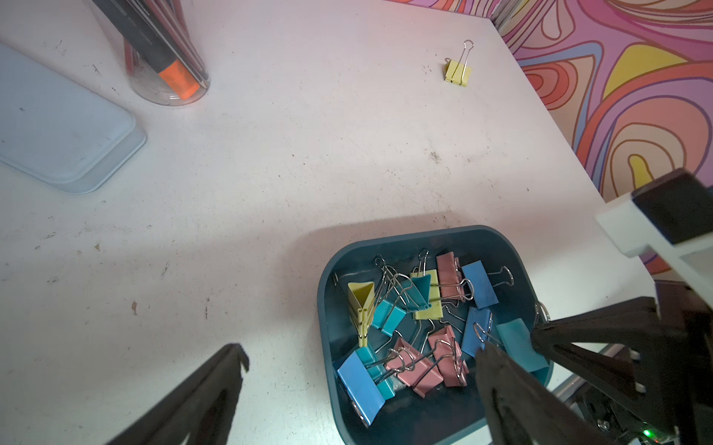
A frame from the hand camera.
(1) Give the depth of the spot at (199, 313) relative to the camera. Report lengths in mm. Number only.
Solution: 230
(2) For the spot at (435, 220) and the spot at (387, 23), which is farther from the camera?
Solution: spot at (387, 23)
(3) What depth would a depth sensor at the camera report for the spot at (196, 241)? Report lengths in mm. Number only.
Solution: 251
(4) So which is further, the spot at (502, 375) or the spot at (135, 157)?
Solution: spot at (135, 157)
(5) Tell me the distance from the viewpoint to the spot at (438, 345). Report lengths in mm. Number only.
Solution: 276
